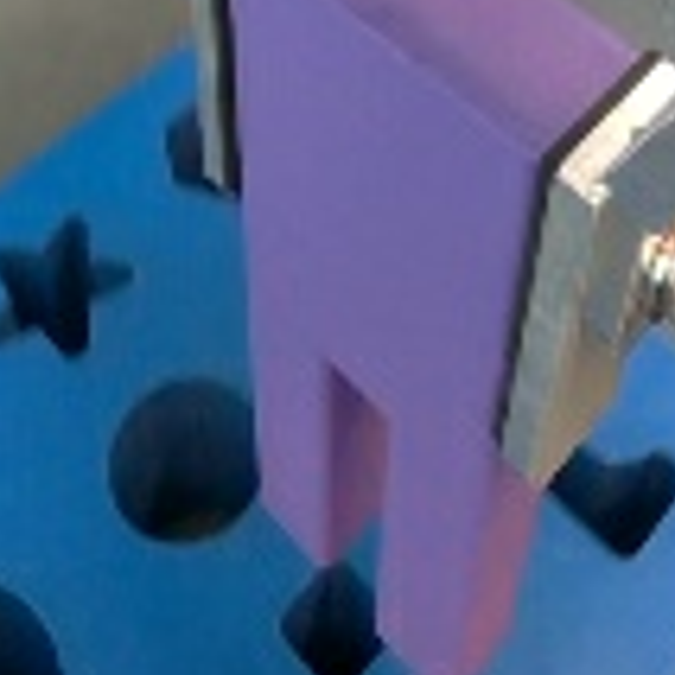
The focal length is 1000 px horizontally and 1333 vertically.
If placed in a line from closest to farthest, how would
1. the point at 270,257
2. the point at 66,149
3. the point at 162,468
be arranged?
the point at 270,257, the point at 162,468, the point at 66,149

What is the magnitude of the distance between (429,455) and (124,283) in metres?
0.174

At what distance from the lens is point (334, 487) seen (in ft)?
0.628

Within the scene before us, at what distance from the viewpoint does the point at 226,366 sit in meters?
0.286

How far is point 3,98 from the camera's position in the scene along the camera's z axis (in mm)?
389

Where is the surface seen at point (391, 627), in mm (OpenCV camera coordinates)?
(11, 42, 192)

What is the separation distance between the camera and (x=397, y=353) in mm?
151

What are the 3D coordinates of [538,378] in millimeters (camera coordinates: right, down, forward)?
(26, 4, 129)

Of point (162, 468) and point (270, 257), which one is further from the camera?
point (162, 468)

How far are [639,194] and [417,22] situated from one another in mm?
33

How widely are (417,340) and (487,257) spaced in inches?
0.84

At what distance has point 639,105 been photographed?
119 millimetres

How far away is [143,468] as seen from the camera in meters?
0.292

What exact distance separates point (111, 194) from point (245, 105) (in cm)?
17.8

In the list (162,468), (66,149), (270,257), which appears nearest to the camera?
(270,257)

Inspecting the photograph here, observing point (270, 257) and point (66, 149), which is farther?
point (66, 149)

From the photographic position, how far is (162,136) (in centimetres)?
33.7

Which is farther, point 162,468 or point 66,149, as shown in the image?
point 66,149

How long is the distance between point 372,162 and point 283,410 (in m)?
0.059

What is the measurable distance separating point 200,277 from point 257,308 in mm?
129

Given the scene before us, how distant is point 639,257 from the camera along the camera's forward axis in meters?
0.117

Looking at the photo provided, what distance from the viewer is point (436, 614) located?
0.177 m

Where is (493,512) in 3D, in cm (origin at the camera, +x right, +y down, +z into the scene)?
(2.4, 2.1, 15.5)
